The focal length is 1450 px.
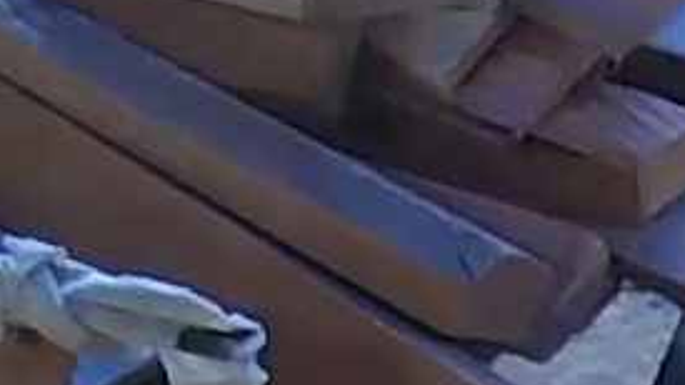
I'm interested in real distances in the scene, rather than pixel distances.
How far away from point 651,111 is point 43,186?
0.769ft

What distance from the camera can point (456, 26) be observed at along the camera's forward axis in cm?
54.2

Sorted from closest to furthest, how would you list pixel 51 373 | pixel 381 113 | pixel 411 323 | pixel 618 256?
pixel 51 373 → pixel 411 323 → pixel 618 256 → pixel 381 113

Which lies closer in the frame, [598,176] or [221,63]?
[598,176]

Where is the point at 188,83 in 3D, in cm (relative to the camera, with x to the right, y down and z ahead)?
(-6.1, -4.3, 56.9)

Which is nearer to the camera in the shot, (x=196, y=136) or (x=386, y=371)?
(x=386, y=371)

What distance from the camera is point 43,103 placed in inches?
22.58

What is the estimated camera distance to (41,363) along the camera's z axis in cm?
41.2

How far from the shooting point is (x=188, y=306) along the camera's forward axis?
1.290 ft

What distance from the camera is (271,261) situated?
0.48 m

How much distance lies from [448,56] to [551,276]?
0.353ft

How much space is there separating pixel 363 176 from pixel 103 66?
5.40 inches

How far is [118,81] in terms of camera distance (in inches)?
22.57

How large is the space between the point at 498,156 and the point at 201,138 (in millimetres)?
112

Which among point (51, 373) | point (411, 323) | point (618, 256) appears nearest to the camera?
point (51, 373)

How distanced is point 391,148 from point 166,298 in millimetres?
196

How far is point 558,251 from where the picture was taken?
0.51 meters

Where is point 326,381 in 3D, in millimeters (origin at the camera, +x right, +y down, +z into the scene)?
(-5, 59, 451)

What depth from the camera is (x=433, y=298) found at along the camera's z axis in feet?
1.51

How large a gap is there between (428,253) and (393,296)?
0.059ft

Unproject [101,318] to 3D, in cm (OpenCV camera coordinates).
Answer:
(-6.7, 3.5, 40.0)

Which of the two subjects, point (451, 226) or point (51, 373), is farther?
point (451, 226)

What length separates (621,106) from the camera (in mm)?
560
